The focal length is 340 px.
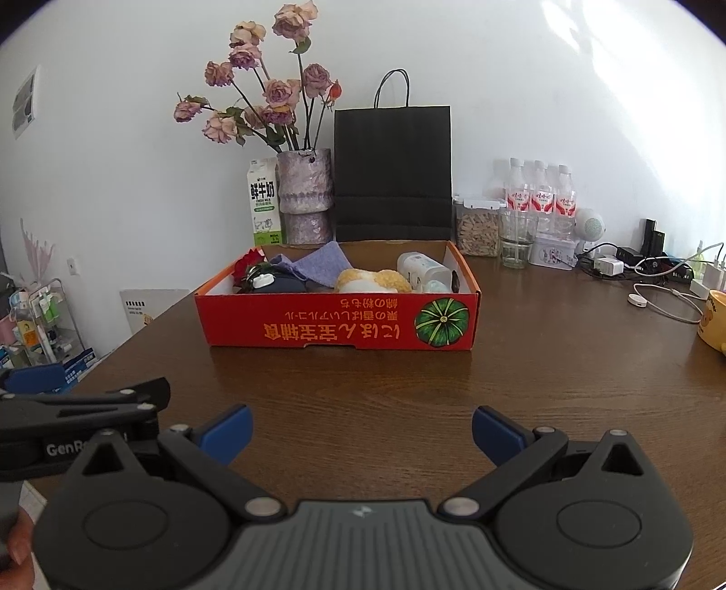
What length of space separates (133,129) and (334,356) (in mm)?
1121

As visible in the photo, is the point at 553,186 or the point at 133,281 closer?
the point at 553,186

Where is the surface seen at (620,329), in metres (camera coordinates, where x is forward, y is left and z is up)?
(0.398, -0.386, -0.002)

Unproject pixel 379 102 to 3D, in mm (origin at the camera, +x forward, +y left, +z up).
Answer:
(669, -38, 532)

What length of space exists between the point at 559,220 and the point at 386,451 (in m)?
0.700

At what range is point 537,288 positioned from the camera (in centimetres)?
53.8

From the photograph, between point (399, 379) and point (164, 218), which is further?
point (164, 218)

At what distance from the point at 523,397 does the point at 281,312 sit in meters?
0.269

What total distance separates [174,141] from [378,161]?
2.220ft

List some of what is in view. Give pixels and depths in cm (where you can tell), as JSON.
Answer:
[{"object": "red cardboard box", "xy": [336, 322], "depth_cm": 36.6}, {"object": "yellow mug", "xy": [715, 322]}]

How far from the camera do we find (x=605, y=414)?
0.259 m

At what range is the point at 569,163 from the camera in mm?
639

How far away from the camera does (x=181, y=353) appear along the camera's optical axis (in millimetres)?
392

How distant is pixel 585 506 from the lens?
48 millimetres

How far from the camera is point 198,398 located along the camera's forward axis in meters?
0.314

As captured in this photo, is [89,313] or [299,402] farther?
[89,313]

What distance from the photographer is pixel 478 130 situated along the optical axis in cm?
66.3

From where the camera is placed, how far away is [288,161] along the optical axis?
67.6 cm
